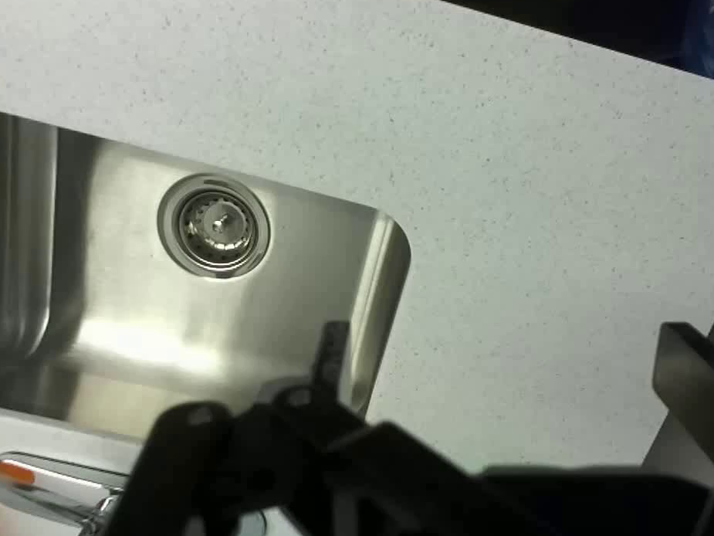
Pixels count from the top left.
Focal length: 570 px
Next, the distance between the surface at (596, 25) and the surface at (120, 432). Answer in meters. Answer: Roughly 0.659 m.
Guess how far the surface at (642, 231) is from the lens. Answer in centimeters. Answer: Depth: 42.4 cm.
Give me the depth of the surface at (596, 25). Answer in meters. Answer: The surface at (596, 25) sits about 0.626 m away.
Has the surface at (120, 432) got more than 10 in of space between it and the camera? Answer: yes
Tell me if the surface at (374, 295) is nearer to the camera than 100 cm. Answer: yes
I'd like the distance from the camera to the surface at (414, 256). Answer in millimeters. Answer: Around 443 mm.
